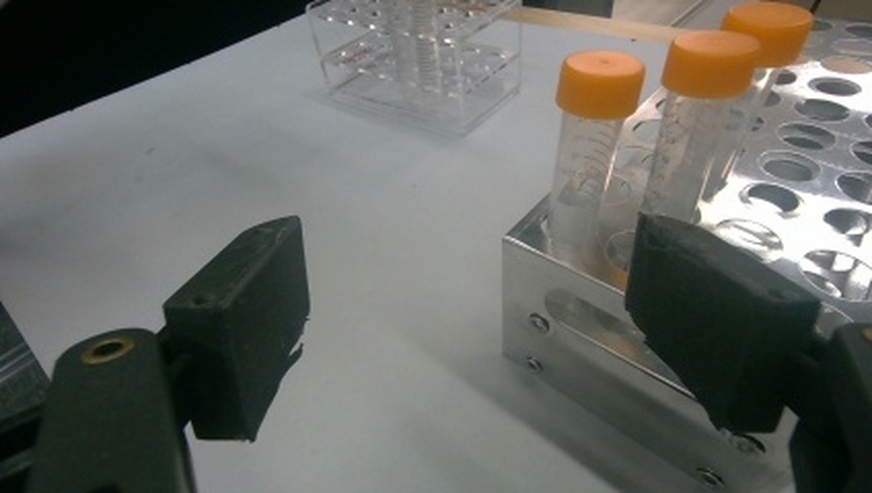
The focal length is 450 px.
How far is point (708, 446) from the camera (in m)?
0.143
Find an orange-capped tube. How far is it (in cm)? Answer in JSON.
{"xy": [601, 74], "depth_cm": 10.9}
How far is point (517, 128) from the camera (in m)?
0.334
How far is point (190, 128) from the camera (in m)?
0.387
